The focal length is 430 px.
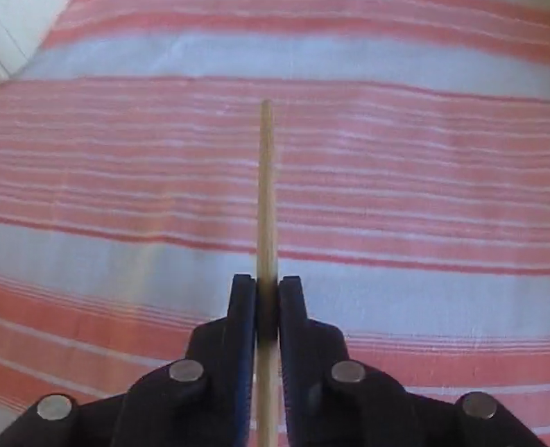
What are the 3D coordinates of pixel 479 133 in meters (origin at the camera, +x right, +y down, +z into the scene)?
(0.089, -0.037, 0.167)

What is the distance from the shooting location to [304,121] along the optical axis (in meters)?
0.175

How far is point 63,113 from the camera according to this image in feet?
0.619

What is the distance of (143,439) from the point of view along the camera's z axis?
5.6 centimetres

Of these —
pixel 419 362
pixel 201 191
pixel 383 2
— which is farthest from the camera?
pixel 383 2

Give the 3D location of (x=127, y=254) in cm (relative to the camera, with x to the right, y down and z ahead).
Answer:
(-5.8, 1.3, 16.1)

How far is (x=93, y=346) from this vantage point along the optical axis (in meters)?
0.149

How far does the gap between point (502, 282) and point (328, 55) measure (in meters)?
0.126

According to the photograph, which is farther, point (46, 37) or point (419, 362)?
point (46, 37)

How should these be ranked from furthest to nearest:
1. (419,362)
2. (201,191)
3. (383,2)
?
(383,2) → (201,191) → (419,362)

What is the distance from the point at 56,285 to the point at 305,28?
16.6 centimetres

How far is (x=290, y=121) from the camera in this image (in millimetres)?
175

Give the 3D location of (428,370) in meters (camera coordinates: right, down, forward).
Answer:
(0.054, 0.053, 0.138)

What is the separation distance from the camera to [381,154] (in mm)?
167

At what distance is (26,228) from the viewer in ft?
0.553

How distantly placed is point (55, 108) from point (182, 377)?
175 millimetres

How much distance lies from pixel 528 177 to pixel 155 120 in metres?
0.166

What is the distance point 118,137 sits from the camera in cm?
18.1

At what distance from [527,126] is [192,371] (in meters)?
0.174

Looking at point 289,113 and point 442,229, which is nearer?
point 442,229

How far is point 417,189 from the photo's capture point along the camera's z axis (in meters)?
0.161

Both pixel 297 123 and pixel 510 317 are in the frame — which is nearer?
pixel 510 317

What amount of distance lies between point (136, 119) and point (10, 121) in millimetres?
78
